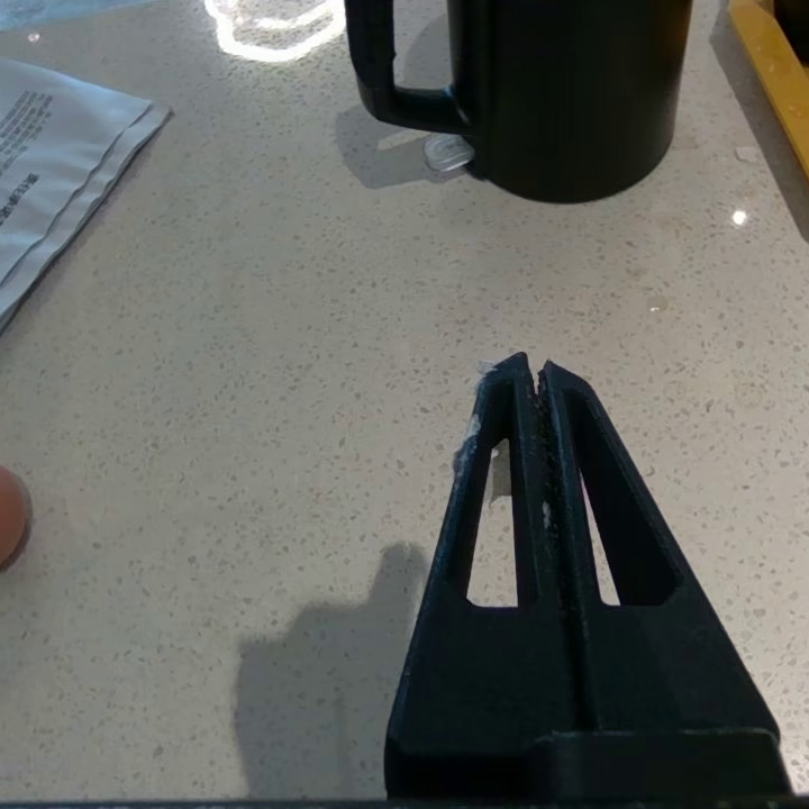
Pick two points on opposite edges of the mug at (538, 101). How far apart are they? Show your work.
True span ≈ 17.3 cm
Edge pixels: (362, 101), (676, 101)
Apparent span = 676 − 362 = 314 px
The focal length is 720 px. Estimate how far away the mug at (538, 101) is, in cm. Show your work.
Depth = focal length × true span / apparent span = 720 × 17.3 / 314 = 39.7 cm
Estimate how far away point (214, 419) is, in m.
0.399
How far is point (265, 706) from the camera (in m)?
0.336
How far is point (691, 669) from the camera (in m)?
0.089
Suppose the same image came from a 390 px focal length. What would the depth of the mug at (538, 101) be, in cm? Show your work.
Depth = focal length × true span / apparent span = 390 × 17.3 / 314 = 21.5 cm
